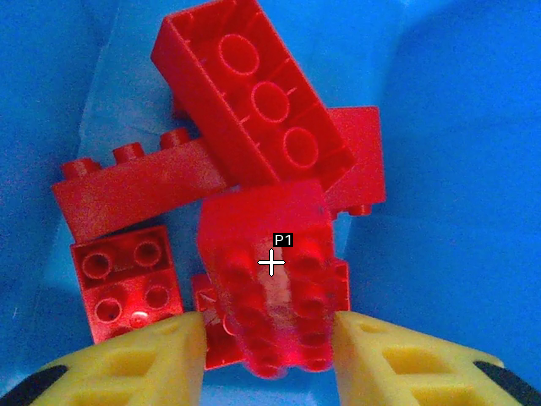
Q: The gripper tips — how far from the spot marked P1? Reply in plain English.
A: approx 0.026 metres
